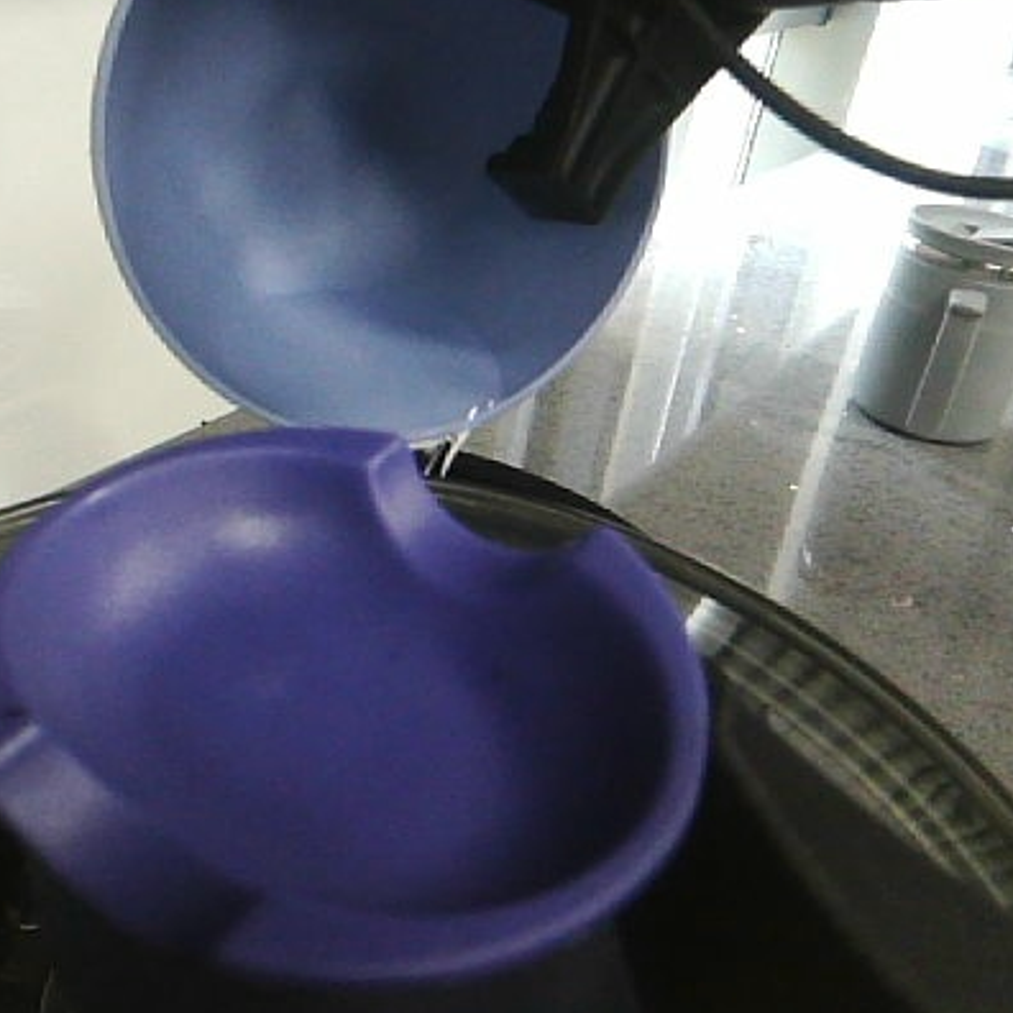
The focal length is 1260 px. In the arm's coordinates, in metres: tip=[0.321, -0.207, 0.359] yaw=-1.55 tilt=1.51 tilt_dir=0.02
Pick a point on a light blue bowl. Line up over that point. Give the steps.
Light blue bowl: pixel (308, 101)
Spot straight below the gripper: (324, 716)
Offset right in the picture: about -0.004 m
Offset up in the picture: about 0.252 m
Picture right, in the arm's axes = (cos(yaw), sin(yaw)) = (cos(-1.55), sin(-1.55)) = (0.021, -1.000)
Picture up, in the arm's axes = (-sin(yaw), cos(yaw)) = (1.000, 0.021)
Move = offset right * picture right + offset up * picture up = -0.004 * (0.021, -1.000) + 0.252 * (1.000, 0.021) = (0.252, 0.009) m
Goal = tip + move = (0.321, -0.207) + (0.252, 0.009) = (0.573, -0.198) m
Length of the move = sqrt(0.252^2 + 0.009^2) = 0.252 m
Lined up before moving (within 0.02 m)? 0.252 >= 0.02, so no
